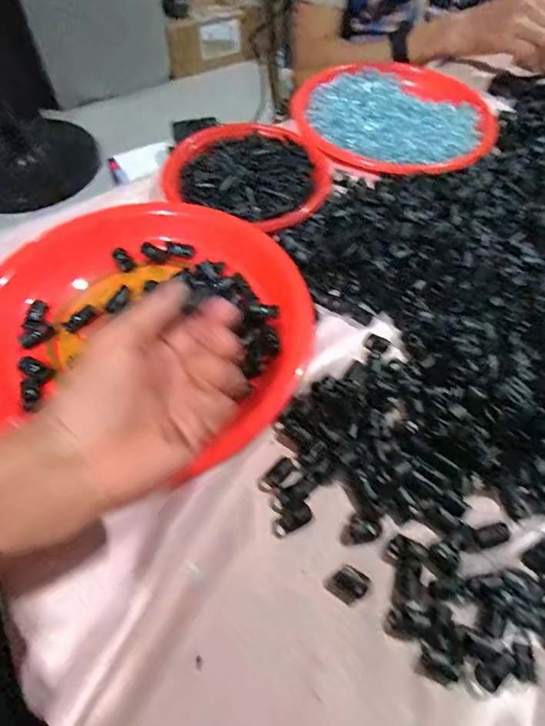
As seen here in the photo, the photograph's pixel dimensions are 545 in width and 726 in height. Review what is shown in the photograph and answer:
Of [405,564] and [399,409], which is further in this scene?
[399,409]

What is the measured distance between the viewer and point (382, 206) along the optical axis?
391 mm

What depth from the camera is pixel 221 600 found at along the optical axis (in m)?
0.26

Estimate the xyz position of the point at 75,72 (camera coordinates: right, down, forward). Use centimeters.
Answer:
(-59.1, -87.0, 131.0)

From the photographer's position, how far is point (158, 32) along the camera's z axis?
1368mm

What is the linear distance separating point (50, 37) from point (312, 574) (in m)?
1.49

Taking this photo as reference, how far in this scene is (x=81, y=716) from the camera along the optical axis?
0.22m

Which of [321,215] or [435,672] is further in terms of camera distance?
[321,215]

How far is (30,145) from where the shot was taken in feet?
4.18

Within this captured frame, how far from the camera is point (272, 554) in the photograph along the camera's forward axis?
0.27m

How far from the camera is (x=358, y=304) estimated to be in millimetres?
371

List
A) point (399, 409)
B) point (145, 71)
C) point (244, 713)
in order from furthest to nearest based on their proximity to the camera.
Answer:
point (145, 71)
point (399, 409)
point (244, 713)

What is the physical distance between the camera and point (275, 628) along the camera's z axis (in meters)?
0.26

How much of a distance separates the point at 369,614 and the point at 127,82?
167.7 cm

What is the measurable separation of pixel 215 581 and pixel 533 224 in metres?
0.40

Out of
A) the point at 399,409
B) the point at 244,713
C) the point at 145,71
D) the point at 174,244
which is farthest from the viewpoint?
the point at 145,71

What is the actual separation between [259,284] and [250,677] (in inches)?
10.73

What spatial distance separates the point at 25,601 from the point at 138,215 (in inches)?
12.25

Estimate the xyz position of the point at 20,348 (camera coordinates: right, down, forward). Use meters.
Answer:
(-0.197, -0.011, 0.342)

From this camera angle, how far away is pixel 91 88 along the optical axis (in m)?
1.38

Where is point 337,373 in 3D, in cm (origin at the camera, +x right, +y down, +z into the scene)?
(5.0, 0.8, 33.5)

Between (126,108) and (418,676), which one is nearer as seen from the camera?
(418,676)

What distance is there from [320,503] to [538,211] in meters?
0.33
